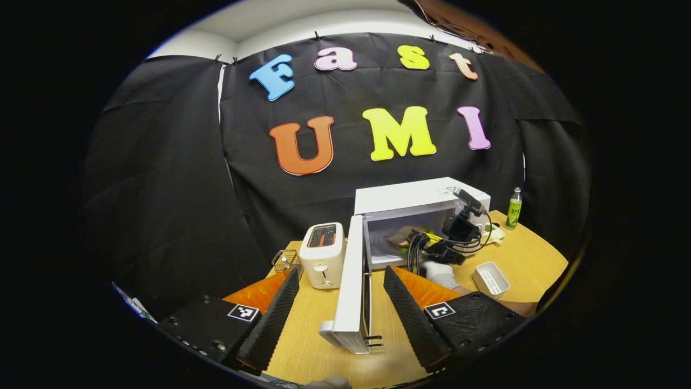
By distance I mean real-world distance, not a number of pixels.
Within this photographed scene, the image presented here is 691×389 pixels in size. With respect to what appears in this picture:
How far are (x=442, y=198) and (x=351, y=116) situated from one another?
569mm

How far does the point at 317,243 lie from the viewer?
1.478 ft

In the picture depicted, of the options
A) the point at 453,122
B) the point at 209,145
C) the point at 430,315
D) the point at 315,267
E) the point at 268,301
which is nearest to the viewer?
the point at 430,315

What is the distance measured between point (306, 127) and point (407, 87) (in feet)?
1.851

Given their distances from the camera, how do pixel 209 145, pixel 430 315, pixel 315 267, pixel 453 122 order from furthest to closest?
1. pixel 453 122
2. pixel 209 145
3. pixel 315 267
4. pixel 430 315

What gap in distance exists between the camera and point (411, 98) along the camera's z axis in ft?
2.227

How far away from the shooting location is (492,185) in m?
0.725

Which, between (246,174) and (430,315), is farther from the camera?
(246,174)

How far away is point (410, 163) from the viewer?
2.503 ft

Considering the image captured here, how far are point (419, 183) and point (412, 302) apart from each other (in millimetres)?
575

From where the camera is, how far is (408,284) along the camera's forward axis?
0.340 ft

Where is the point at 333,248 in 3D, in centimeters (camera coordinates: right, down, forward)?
(-2.7, 14.4, 41.5)

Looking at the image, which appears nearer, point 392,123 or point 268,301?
point 268,301

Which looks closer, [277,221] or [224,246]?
[224,246]

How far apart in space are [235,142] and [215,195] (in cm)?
29.8

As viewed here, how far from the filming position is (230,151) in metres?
0.672

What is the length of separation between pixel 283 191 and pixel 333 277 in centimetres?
50.1

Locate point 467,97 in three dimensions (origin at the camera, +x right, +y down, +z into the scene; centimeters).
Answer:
(70.5, -65.1, 63.3)

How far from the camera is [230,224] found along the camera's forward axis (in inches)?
26.10

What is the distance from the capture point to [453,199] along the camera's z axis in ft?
1.291

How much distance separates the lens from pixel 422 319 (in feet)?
0.197

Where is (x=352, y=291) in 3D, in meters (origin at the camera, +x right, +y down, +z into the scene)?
(0.010, 0.127, 0.178)

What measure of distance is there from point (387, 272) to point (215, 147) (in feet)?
2.789
